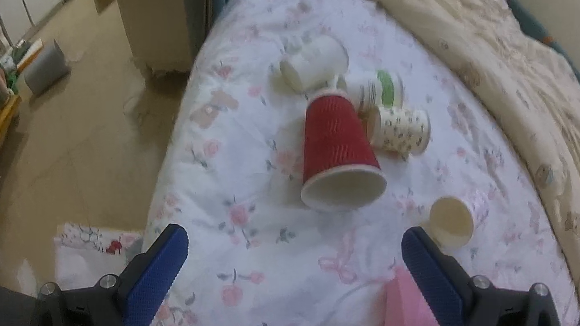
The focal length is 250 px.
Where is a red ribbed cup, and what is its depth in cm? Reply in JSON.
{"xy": [335, 147], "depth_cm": 23.6}
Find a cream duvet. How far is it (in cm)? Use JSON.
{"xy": [497, 55], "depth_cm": 50.6}
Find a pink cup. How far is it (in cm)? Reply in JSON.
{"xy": [405, 319], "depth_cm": 18.8}
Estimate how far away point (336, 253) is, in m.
0.255
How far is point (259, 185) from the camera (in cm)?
27.6
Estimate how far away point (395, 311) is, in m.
0.207
